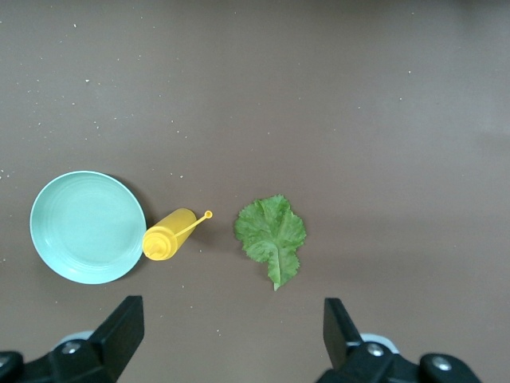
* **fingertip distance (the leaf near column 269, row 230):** 38.0 cm
